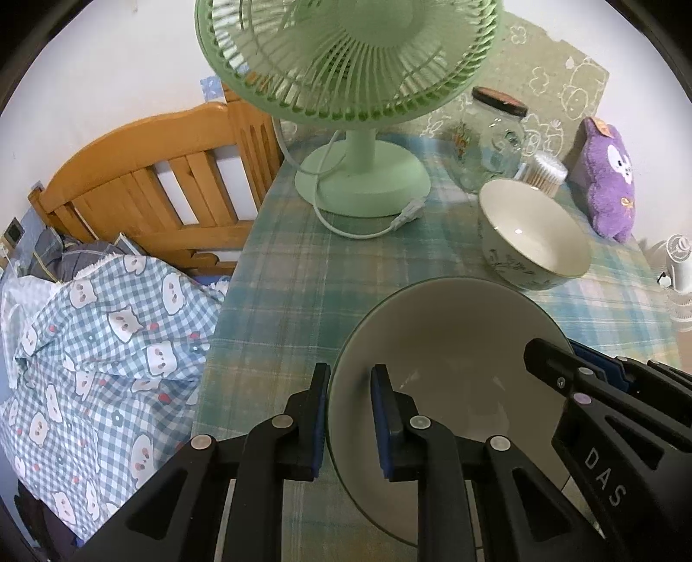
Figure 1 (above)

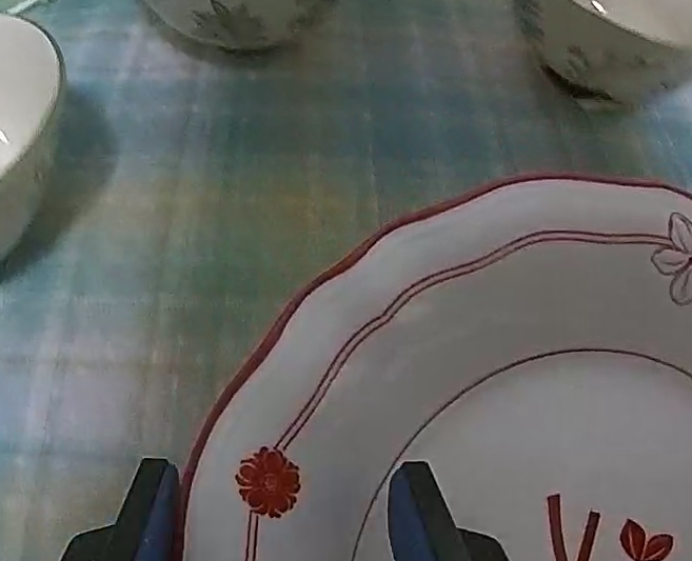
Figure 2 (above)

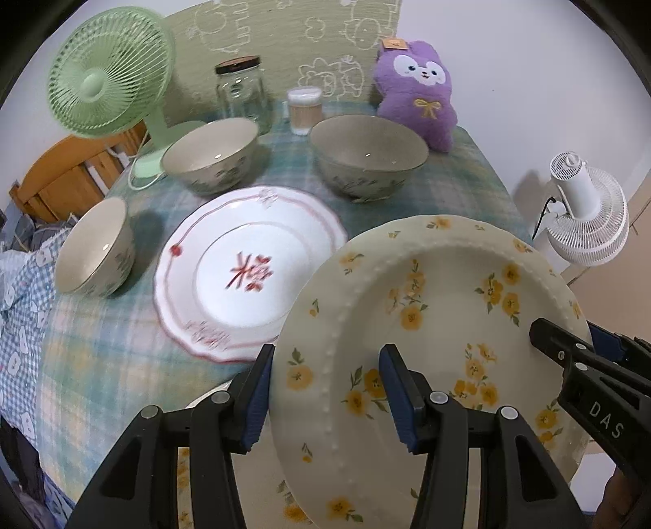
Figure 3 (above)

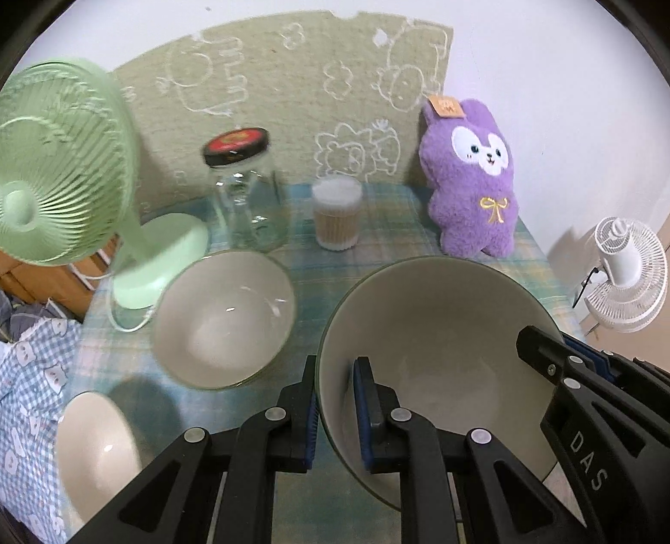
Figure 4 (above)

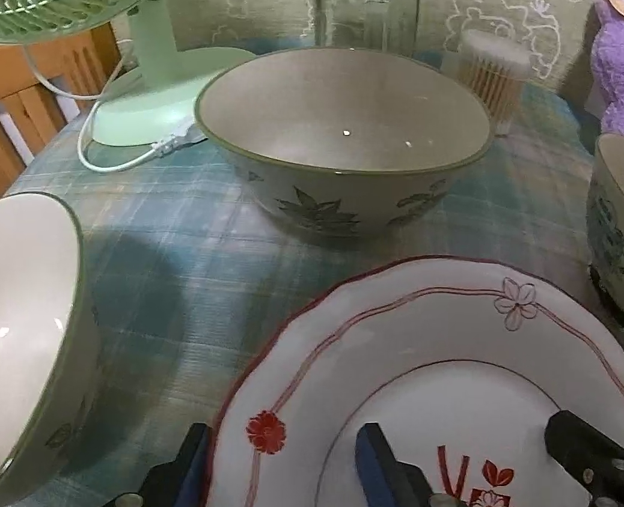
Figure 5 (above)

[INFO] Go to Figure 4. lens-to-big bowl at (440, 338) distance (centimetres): 14
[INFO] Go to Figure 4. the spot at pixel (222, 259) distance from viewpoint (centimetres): 22
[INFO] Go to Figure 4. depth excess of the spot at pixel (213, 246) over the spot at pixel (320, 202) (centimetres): 6
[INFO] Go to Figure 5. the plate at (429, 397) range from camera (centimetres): 12
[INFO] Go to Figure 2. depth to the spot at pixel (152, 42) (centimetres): 31
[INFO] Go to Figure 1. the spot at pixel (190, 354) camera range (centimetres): 43
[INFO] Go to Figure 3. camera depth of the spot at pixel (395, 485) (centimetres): 9
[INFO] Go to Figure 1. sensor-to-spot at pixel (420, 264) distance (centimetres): 24
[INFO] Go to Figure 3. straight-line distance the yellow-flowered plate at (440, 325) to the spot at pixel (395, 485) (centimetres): 9
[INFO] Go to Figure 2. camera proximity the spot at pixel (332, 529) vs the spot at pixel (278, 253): spot at pixel (332, 529)
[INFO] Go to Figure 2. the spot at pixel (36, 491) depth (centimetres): 19
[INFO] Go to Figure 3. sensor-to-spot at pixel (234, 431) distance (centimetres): 7
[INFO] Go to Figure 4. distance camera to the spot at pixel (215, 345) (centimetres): 21
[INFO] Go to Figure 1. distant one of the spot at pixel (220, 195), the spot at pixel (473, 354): spot at pixel (220, 195)
